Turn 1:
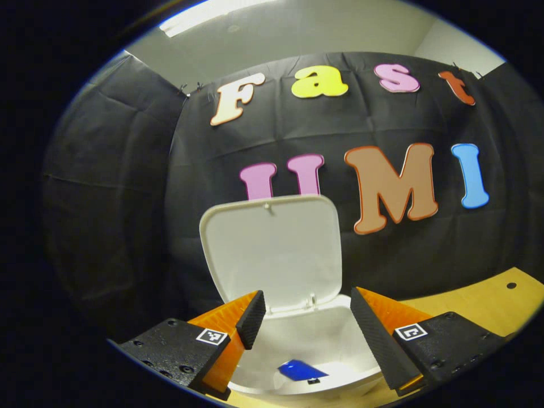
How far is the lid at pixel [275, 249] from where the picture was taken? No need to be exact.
It's roughly 23 centimetres from the lens.
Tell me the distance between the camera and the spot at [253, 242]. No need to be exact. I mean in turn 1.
Looks like 23 centimetres.
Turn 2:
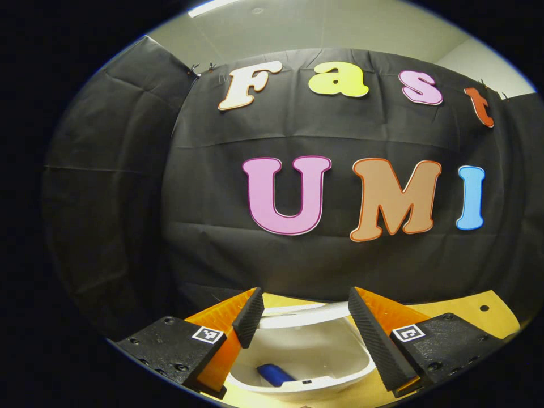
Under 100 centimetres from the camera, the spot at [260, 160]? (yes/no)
yes
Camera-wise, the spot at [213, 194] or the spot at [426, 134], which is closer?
The spot at [426, 134] is closer to the camera.
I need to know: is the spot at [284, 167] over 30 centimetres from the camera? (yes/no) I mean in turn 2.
yes
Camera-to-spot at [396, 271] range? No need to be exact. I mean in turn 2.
Its depth is about 48 centimetres.
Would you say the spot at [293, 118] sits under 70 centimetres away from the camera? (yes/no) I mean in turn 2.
yes
